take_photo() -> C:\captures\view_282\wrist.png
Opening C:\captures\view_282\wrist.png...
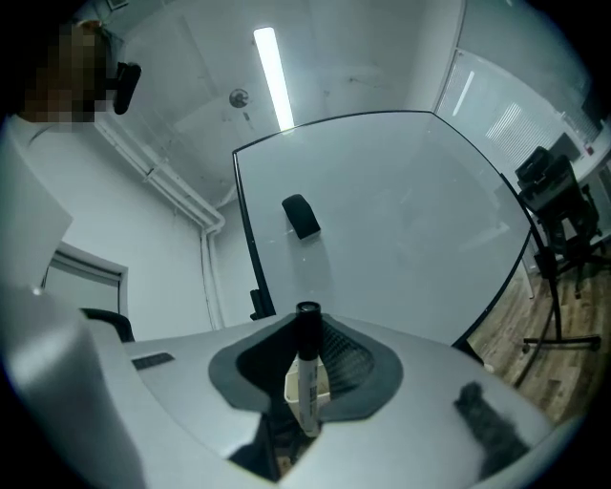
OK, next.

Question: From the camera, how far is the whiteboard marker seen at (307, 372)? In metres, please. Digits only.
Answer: 0.095

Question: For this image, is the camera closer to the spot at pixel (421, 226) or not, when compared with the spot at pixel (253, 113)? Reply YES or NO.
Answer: YES

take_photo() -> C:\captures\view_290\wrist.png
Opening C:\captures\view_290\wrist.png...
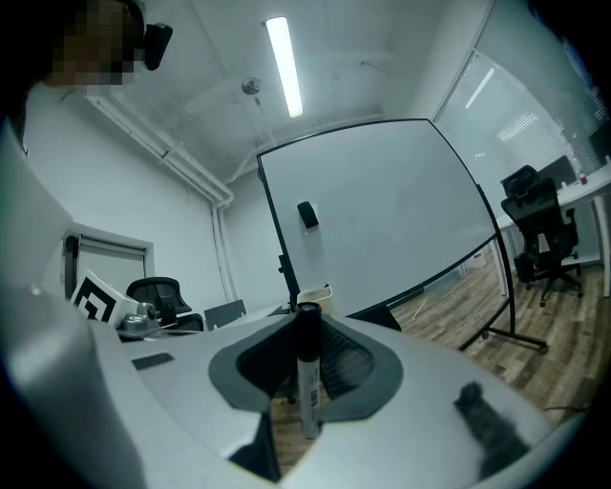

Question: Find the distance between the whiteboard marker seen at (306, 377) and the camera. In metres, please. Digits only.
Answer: 0.094

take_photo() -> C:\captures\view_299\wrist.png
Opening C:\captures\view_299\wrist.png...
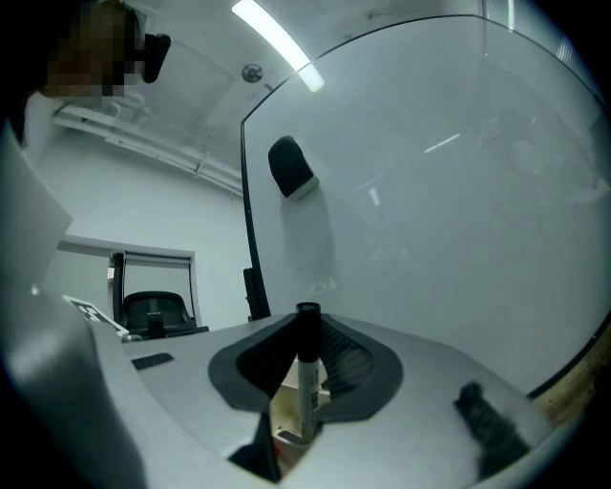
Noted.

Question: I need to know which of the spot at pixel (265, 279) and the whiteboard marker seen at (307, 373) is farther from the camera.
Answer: spot at pixel (265, 279)

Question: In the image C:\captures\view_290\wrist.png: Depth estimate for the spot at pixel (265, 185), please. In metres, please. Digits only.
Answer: 0.656

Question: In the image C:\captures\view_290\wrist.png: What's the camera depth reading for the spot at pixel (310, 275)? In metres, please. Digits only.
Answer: 0.557

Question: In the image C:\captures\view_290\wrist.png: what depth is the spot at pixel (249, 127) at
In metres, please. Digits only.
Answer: 1.986

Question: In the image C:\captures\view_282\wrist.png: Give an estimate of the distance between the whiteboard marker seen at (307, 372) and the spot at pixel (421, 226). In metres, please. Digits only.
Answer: 0.389

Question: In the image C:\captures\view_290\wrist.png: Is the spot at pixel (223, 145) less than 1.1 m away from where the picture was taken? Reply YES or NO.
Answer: NO

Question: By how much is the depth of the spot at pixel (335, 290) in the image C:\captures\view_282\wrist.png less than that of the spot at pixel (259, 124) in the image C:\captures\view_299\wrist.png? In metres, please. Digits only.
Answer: 0.057

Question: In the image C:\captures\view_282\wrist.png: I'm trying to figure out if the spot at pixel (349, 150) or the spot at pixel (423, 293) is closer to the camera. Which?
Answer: spot at pixel (423, 293)

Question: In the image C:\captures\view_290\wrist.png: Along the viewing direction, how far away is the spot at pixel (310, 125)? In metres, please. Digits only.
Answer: 2.320

